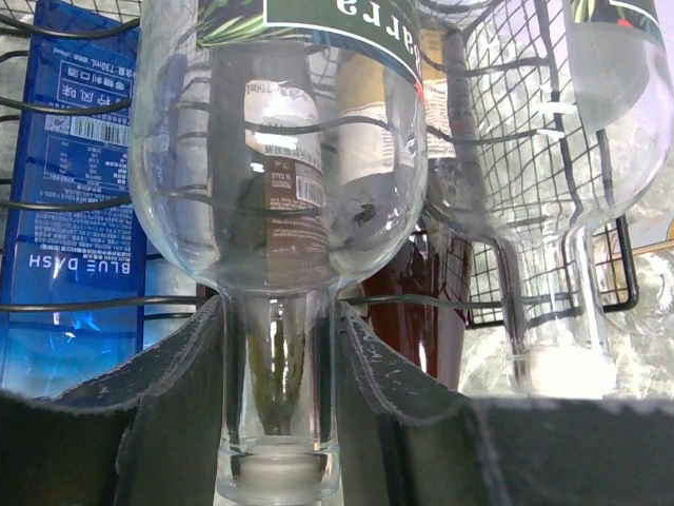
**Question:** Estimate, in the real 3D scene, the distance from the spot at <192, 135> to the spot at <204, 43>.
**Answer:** It comes to 2.2 centimeters.

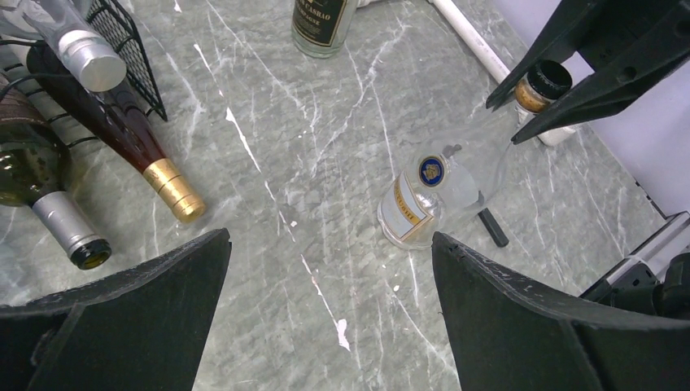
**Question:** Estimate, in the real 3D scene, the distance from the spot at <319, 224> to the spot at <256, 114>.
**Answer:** It comes to 16.9 centimeters.

